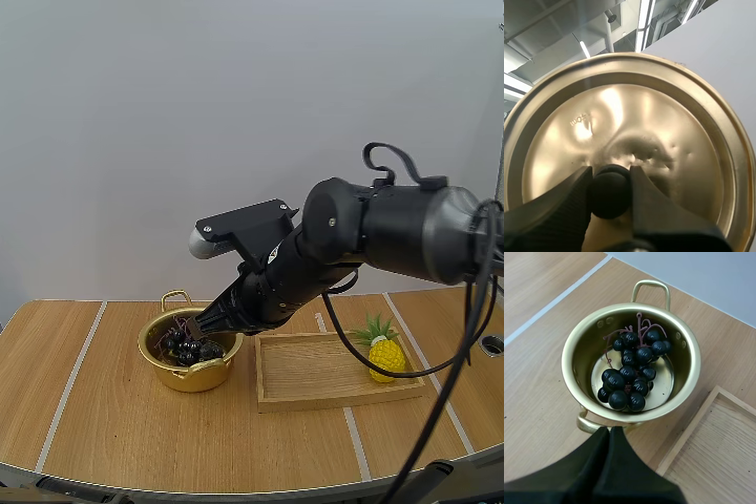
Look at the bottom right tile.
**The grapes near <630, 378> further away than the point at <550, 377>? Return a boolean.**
false

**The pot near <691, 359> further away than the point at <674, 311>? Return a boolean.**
false

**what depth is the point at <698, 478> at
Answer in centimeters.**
23.8 cm

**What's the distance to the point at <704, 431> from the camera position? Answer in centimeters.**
26.2 cm

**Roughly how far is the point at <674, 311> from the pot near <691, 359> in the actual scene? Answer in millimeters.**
156 mm

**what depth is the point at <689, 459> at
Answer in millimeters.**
248 mm

